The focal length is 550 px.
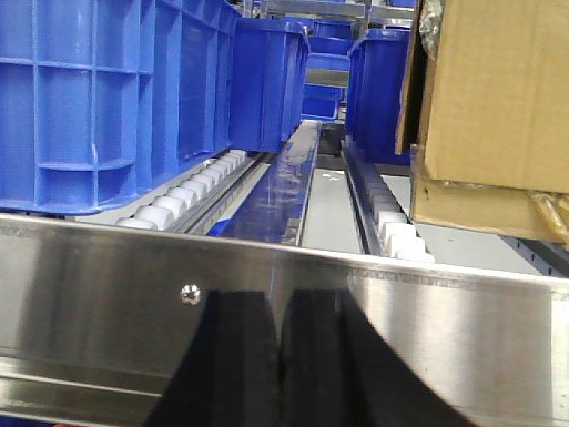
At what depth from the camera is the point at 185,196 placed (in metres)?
0.43

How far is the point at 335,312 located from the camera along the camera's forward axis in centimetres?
10.4

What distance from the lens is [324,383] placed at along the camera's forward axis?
3.41 inches

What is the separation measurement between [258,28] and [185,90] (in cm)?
24.3

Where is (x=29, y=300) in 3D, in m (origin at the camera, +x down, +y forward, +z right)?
(0.037, 0.241, -0.110)

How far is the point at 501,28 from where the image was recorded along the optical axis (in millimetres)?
375

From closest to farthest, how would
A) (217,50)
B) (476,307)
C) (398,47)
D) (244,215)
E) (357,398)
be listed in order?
(357,398) → (476,307) → (244,215) → (217,50) → (398,47)

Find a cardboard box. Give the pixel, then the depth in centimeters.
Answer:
(524, 65), 37.8 centimeters

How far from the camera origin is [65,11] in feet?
0.94

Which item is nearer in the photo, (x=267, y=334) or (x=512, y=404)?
(x=267, y=334)

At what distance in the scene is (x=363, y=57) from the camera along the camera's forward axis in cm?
71.4

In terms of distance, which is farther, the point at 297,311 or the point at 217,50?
the point at 217,50

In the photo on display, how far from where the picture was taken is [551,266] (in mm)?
416

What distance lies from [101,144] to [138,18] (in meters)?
0.08

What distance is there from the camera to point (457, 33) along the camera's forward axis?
38.1cm

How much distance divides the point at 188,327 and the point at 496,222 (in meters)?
0.26

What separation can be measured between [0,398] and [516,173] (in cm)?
34.1

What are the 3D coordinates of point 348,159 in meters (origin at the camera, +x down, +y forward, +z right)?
(-0.072, 0.724, 0.085)
